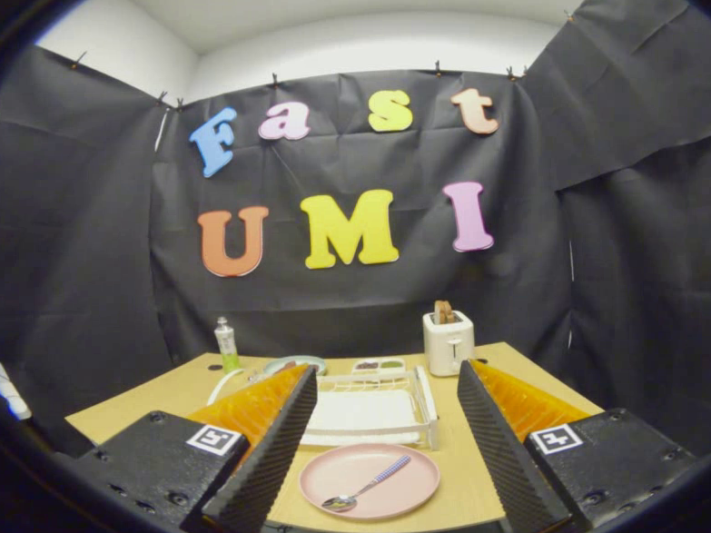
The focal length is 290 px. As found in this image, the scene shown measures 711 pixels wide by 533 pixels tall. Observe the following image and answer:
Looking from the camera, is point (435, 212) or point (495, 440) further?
point (435, 212)

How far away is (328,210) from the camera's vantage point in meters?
1.097

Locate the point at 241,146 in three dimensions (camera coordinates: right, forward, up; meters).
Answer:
(-0.516, 1.116, 0.589)

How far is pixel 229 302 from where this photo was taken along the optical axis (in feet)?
3.638

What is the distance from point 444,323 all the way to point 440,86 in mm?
1200

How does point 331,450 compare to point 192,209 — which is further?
point 192,209

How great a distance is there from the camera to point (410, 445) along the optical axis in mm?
411

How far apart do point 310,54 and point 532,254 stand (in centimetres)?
174.8

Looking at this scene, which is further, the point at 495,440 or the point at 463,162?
the point at 463,162

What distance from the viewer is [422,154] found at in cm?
108.1

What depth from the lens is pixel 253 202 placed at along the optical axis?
1.112 metres

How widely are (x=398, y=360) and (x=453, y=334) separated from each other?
0.255 meters

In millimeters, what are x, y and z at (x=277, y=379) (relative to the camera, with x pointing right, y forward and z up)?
(-39, 129, -63)

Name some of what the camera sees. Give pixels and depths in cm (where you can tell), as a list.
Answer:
- wooden table (473, 472)
- pale green dish (296, 364)
- small bottle (225, 343): 82.3 cm
- white toaster (448, 341): 71.7 cm
- white dish rack (373, 413): 54.8 cm
- shallow divided tray (380, 365): 85.2 cm

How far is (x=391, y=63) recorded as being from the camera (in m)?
1.170

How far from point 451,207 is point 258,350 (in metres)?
1.007

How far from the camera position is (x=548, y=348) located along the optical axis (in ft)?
3.336

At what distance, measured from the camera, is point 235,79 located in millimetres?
1346
